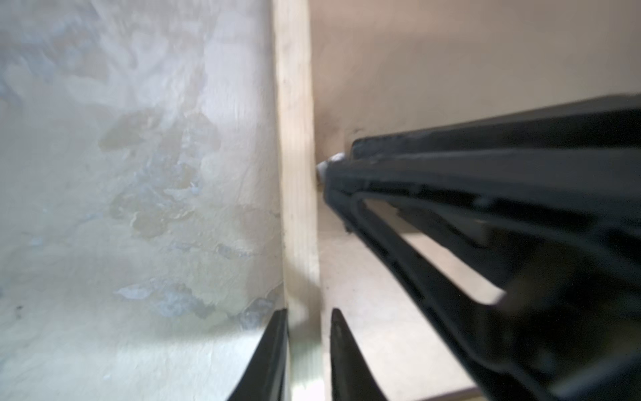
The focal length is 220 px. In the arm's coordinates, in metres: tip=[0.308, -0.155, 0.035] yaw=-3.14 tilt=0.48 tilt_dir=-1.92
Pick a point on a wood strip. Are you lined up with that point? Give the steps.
Wood strip: pixel (301, 333)
Where the gripper would land: (306, 323)
Error right in the picture ≈ -0.002 m
Error up in the picture ≈ -0.003 m
Picture right, in the arm's axes = (cos(yaw), sin(yaw)) = (cos(-3.14), sin(-3.14)) = (-1.000, -0.002)
Picture up, in the arm's axes = (-sin(yaw), cos(yaw)) = (0.002, -1.000)
Move = error right × picture right + error up × picture up = -0.002 × (-1.000, -0.002) + (-0.003) × (0.002, -1.000) = (0.002, 0.003) m
New position = tip + move = (0.308, -0.155) + (0.002, 0.003) = (0.310, -0.152) m
Distance to move = √(0.002² + 0.003²) = 0.004 m
Lined up (within 0.02 m)? 0.004 < 0.02, so yes
